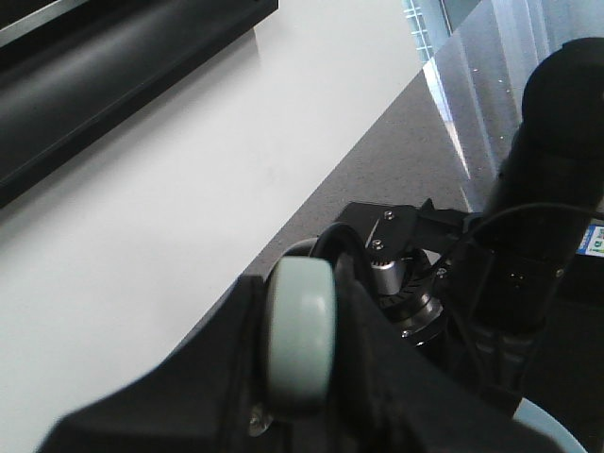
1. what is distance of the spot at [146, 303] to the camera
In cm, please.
about 62.8 cm
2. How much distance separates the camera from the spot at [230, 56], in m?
about 0.689 m
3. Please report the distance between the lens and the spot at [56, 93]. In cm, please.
about 48.6 cm
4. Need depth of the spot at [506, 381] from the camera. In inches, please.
about 10.4 in
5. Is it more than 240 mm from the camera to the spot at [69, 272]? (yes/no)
yes
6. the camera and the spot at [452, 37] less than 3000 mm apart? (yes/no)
yes
